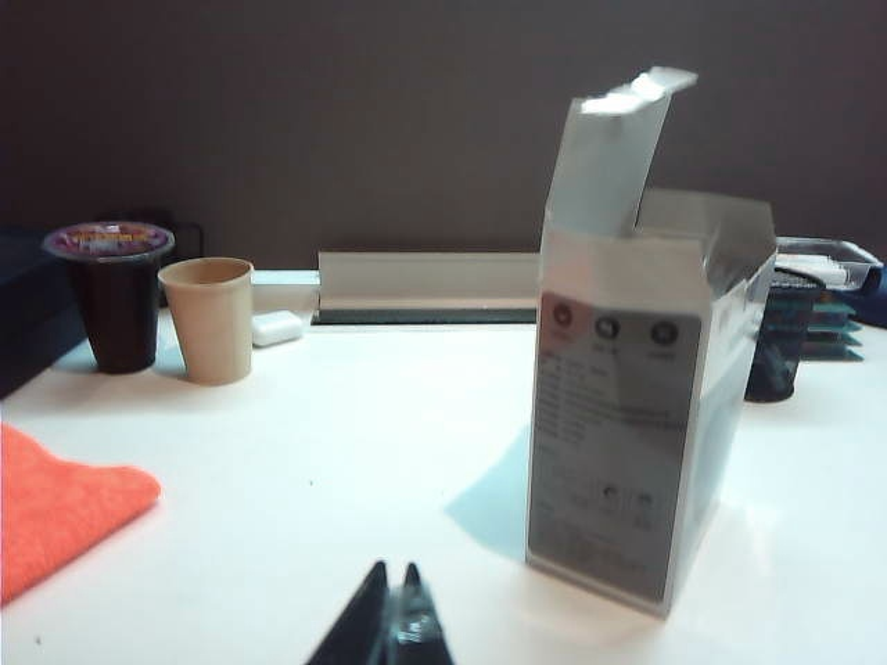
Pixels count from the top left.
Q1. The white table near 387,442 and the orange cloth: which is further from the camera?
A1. white table

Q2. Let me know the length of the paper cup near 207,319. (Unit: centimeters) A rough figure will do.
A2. 11

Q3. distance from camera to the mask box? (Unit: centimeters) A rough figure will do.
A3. 28

